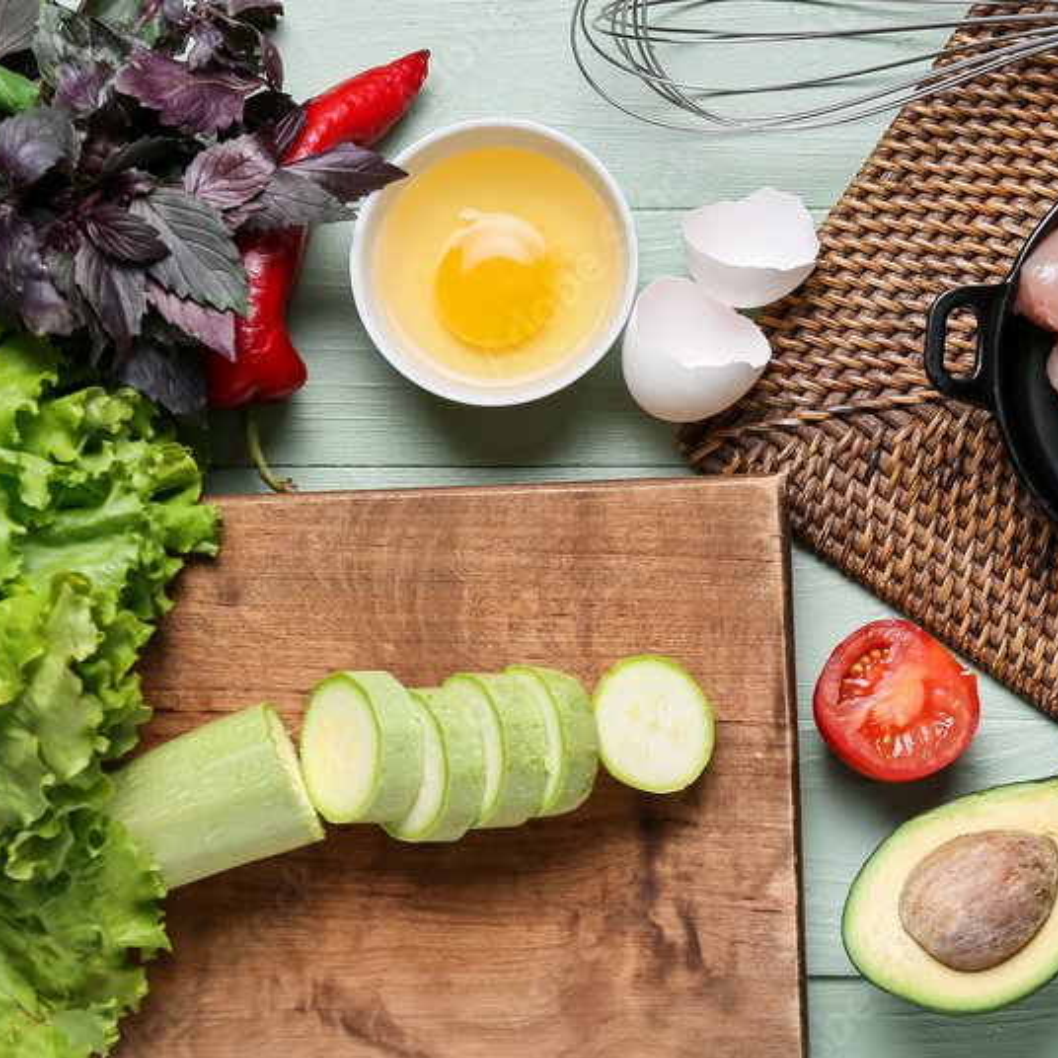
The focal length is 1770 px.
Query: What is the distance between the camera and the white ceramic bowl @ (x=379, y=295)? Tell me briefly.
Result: Approximately 57.4 centimetres.
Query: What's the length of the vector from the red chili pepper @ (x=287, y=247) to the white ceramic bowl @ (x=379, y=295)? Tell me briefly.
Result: My estimate is 3.2 centimetres.
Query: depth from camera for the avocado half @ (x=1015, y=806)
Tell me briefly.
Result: Depth: 55.9 centimetres.
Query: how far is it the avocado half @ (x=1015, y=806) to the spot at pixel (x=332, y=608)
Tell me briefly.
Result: Around 22.7 centimetres.
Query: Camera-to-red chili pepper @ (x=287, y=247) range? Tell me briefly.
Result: Depth: 56.6 centimetres.
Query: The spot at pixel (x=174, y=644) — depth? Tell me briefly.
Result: That's 56.8 centimetres.
